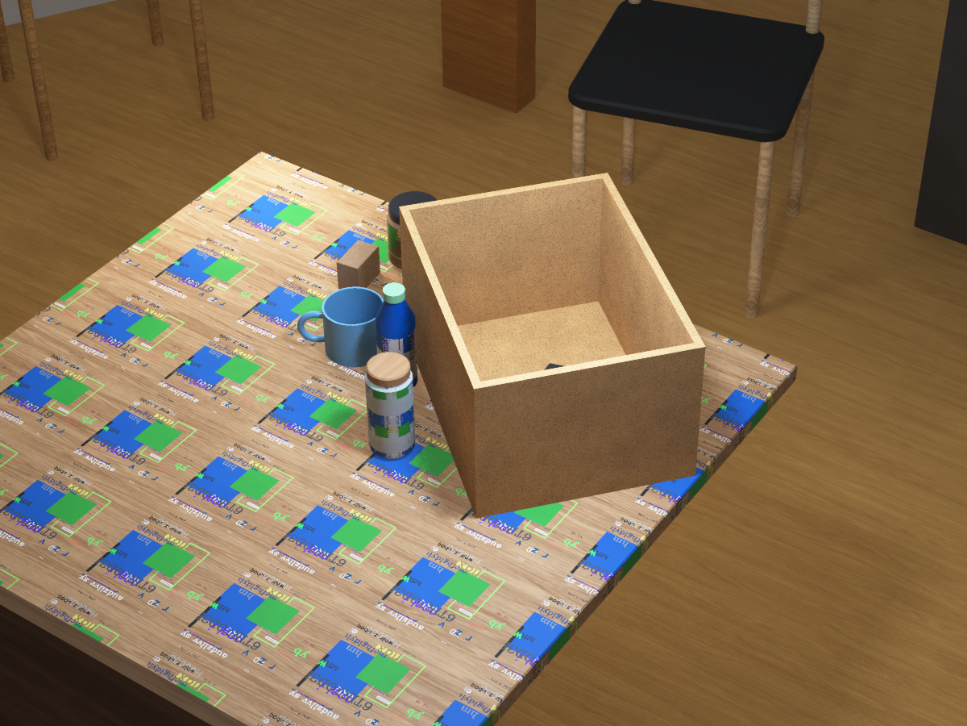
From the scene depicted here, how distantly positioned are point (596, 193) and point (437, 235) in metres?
0.233

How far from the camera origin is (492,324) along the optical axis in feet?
9.446

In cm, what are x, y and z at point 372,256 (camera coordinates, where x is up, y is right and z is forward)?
(15.6, -16.4, 294.1)

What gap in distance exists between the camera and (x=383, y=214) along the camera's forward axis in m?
3.098

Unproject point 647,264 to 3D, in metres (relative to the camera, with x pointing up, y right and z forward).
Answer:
(0.130, 0.217, 2.639)

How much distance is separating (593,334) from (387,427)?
39.2cm

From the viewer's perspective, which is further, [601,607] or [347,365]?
[601,607]

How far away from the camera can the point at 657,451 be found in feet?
8.486

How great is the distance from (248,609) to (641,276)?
27.20 inches

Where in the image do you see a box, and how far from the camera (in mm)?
(358, 265), 2913 mm

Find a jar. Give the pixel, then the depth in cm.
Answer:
(390, 405), 259.7 cm

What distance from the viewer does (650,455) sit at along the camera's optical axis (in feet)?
8.490

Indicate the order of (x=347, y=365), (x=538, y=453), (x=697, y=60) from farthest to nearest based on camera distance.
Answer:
(x=697, y=60), (x=347, y=365), (x=538, y=453)

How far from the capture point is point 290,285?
296.1 centimetres

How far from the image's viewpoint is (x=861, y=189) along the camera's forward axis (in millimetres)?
4458

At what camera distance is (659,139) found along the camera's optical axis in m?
4.624

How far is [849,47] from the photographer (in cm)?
493.1

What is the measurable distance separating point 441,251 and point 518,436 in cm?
38.9

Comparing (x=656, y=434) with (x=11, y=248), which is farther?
(x=11, y=248)
